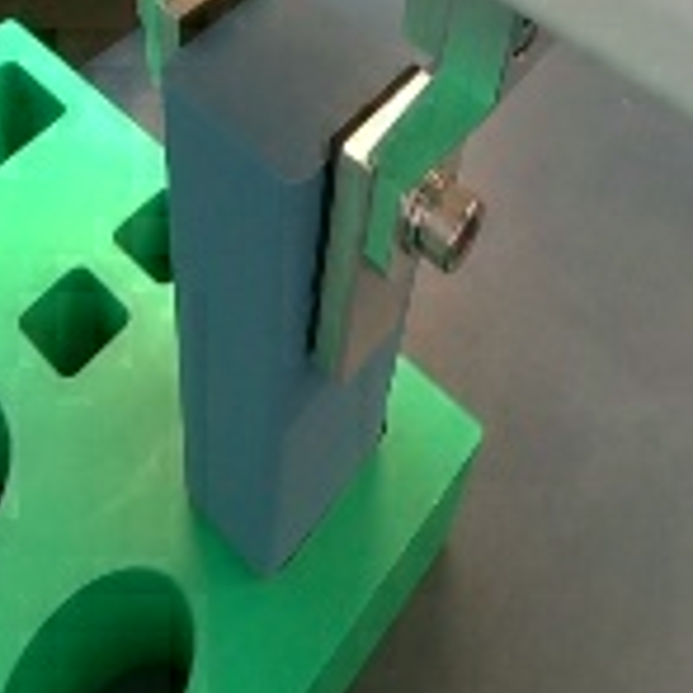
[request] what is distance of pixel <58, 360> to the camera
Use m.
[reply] around 0.245 m
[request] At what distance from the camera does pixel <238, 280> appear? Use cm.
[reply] around 13.5 cm
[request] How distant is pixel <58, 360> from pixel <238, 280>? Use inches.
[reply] around 5.4 in
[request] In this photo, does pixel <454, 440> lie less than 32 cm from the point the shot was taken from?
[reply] yes
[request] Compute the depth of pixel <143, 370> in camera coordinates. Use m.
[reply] around 0.217 m
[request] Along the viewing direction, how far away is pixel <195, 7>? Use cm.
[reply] around 12.8 cm
